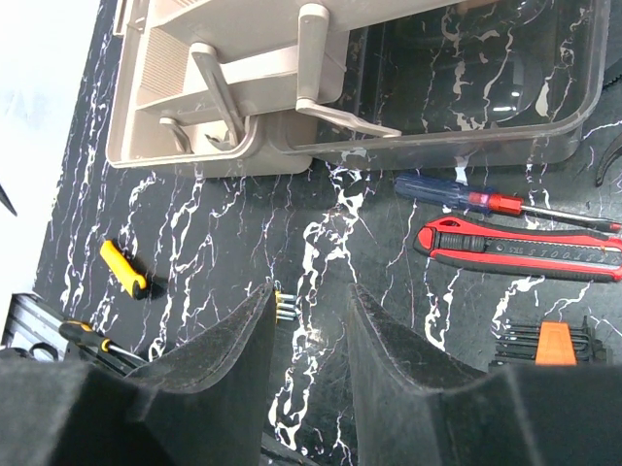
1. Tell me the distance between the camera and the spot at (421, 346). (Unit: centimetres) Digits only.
8.9
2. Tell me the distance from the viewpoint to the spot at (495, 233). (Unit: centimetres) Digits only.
31.1
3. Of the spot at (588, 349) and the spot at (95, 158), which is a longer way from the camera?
spot at (95, 158)
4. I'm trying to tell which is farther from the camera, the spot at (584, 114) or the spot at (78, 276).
spot at (78, 276)
